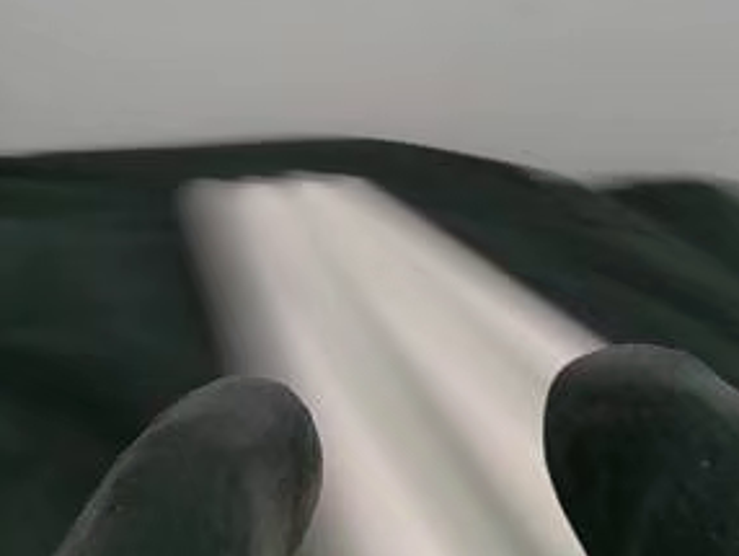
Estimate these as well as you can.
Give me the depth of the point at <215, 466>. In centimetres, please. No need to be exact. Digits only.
8
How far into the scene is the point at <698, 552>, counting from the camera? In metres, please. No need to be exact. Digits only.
0.07
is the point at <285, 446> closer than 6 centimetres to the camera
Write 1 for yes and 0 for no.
0
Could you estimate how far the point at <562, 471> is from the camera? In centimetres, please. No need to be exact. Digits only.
10
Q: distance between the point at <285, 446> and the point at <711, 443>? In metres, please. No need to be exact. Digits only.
0.03
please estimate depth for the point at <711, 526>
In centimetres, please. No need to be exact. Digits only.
7
